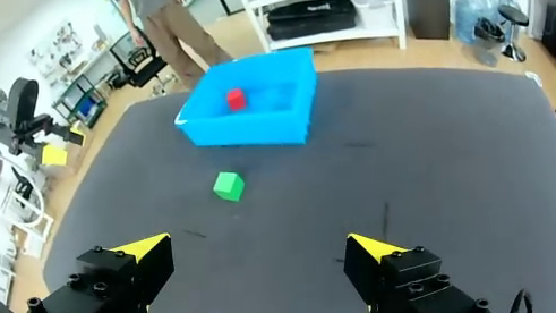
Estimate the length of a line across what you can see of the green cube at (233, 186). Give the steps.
Real size ~ 4.3 cm
Endpoints: (215, 182), (244, 189)
Apparent size = sqrt((244 - 215)**2 + (189 - 182)**2) = 30 px
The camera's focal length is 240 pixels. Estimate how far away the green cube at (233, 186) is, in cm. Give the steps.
Distance from the camera = focal length * real size / apparent size = 240 * 4.3 / 30 = 34.4 cm
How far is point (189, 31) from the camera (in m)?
1.261
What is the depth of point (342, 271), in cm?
23.6
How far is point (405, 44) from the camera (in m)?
1.456
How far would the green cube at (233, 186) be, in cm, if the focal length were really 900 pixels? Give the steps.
Distance from the camera = focal length * real size / apparent size = 900 * 4.3 / 30 = 129.0 cm
